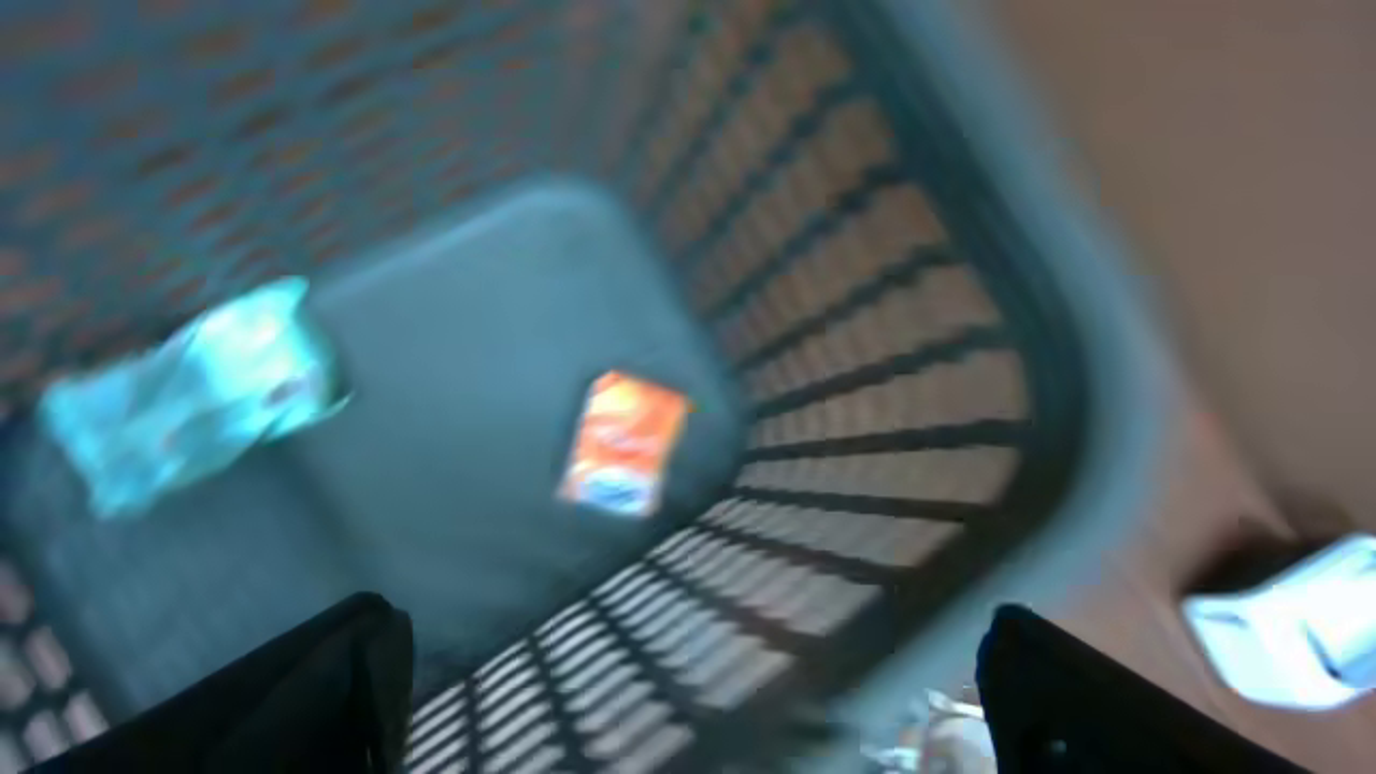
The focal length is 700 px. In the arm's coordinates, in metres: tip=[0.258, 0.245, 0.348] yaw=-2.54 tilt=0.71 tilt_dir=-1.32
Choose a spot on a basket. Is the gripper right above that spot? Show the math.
Basket: at (656, 190)
Spot straight below the gripper: (527, 557)
Offset right in the picture ≈ 0.057 m
Offset up in the picture ≈ 0.203 m
Picture right, in the arm's axes = (cos(yaw), sin(yaw)) = (cos(-2.54), sin(-2.54)) = (-0.824, -0.566)
Picture up, in the arm's axes = (-sin(yaw), cos(yaw)) = (0.566, -0.824)
Move = offset right × picture right + offset up × picture up = 0.057 × (-0.824, -0.566) + 0.203 × (0.566, -0.824) = (0.068, -0.200) m
Goal = tip + move = (0.258, 0.245) + (0.068, -0.200) = (0.326, 0.045) m
Distance to move = √(0.068² + (-0.200)²) = 0.211 m
Lined up (within 0.02 m)? 0.211 ≥ 0.02, so no
